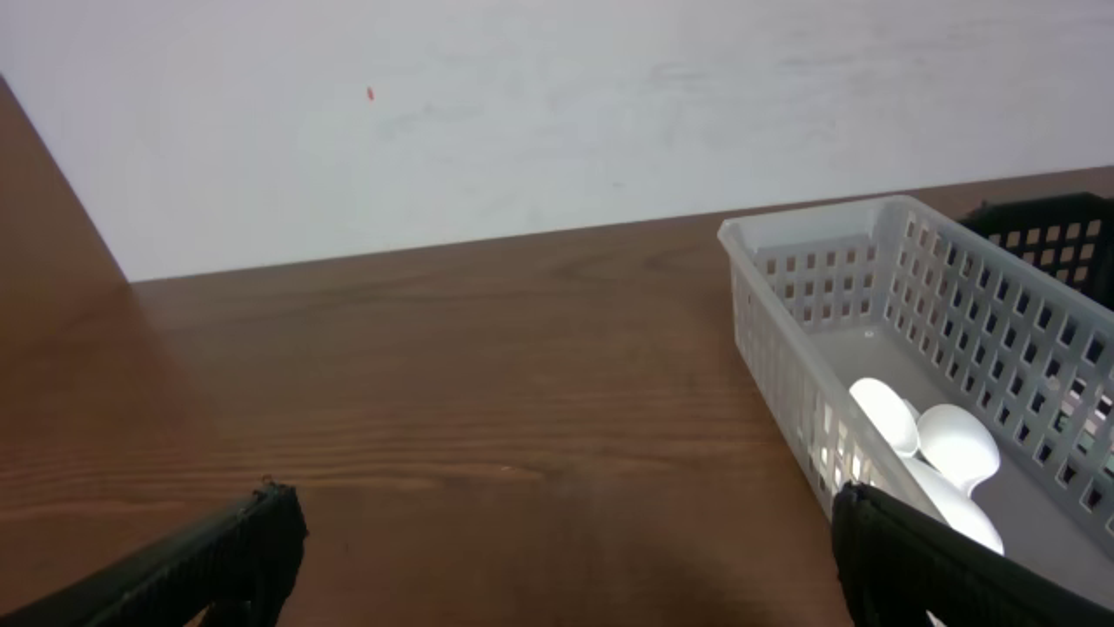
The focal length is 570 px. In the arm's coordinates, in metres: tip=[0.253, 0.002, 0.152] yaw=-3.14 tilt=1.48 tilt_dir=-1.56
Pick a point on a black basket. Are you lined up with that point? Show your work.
Black basket: at (1053, 229)
Where the gripper would land if lowered vertically: below the image
Gap right in the image ≈ 0.297 m
Gap up in the image ≈ 0.264 m
Image right, in the arm's axes = (cos(yaw), sin(yaw)) = (cos(-3.14), sin(-3.14)) = (-1.000, -0.002)
Image up, in the arm's axes = (-sin(yaw), cos(yaw)) = (0.002, -1.000)
Move = gap right · image right + gap up · image up = 0.297 · (-1.000, -0.002) + 0.264 · (0.002, -1.000) = (-0.296, -0.265) m
Target = tip + move = (0.253, 0.002) + (-0.296, -0.265) = (-0.043, -0.263) m
Length of the move = √((-0.296)² + (-0.265)²) = 0.397 m
Lined up (within 0.02 m)? 0.397 ≥ 0.02, so no
